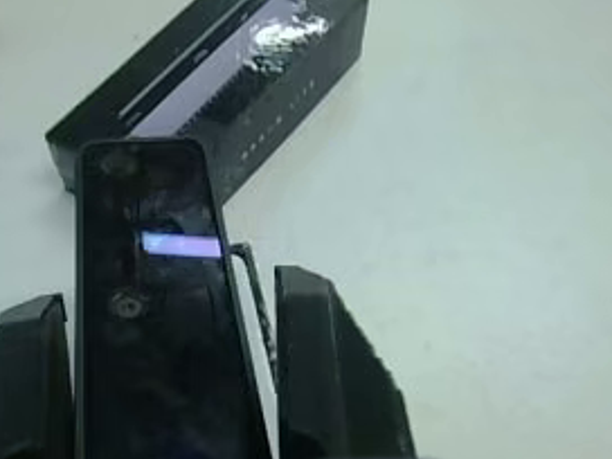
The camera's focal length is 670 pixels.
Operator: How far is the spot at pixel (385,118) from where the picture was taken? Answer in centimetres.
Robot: 24.7
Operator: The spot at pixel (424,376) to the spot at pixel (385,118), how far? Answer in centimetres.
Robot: 9.8
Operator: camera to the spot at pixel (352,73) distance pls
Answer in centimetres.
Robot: 26.0
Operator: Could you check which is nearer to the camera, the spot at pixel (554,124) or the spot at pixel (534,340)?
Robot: spot at pixel (534,340)
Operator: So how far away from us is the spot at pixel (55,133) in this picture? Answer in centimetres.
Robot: 20.6
